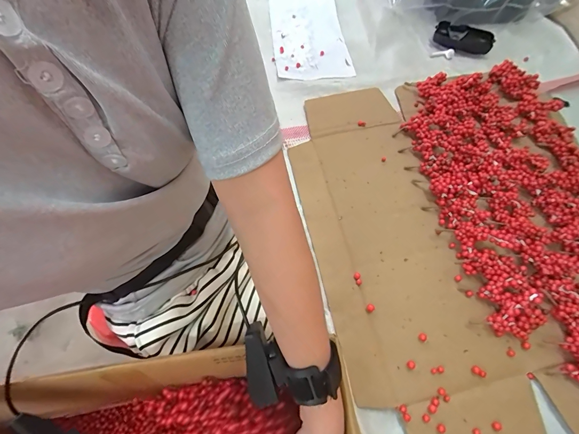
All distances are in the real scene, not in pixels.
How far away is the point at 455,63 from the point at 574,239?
401 mm

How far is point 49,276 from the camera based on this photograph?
0.592 ft

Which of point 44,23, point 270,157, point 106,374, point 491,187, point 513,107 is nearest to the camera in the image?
point 44,23

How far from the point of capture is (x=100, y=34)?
148mm

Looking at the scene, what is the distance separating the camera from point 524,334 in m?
0.367

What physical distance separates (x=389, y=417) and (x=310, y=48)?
0.646 m

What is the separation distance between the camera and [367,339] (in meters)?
0.370

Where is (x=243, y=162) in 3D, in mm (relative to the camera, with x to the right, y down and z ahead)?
(-31, -36, 203)

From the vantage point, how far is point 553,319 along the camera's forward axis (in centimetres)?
37.5

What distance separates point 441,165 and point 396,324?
249 mm

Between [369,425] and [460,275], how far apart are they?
215 mm

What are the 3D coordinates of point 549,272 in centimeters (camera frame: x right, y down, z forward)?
(33.5, 7.2, 39.1)

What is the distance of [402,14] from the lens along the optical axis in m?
0.651

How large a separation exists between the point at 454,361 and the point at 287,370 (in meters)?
0.222

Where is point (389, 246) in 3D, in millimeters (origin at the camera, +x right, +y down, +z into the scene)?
(138, 40, 417)

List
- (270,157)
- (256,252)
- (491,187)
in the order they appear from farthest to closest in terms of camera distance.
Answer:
(491,187)
(256,252)
(270,157)

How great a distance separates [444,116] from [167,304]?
49.7 centimetres

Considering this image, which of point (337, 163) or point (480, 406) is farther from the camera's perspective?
point (337, 163)

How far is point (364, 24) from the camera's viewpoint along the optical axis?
0.644 metres

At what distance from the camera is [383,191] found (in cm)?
45.7

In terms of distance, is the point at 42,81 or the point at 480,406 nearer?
the point at 42,81

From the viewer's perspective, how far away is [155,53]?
0.169 m

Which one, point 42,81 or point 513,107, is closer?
point 42,81
